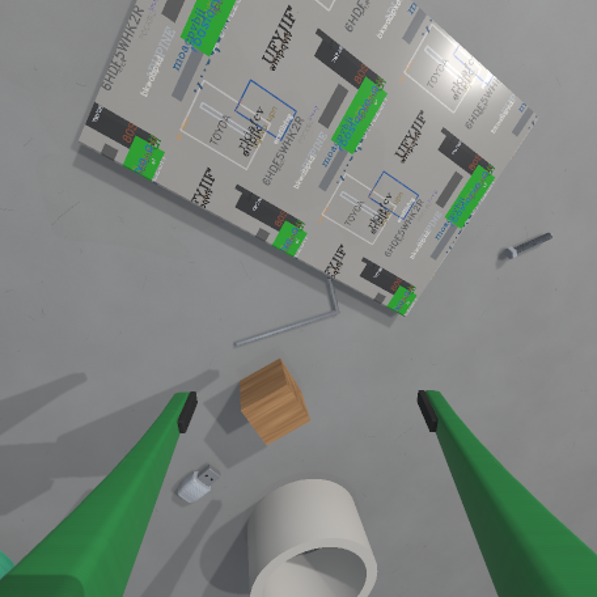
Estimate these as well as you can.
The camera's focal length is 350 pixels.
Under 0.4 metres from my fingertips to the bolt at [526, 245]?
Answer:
yes
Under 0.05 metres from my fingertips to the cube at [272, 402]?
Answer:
no
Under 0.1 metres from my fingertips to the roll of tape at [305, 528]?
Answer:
no
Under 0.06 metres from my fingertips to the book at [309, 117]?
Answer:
no
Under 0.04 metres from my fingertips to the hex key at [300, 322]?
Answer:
no
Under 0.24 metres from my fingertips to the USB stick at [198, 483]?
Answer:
yes
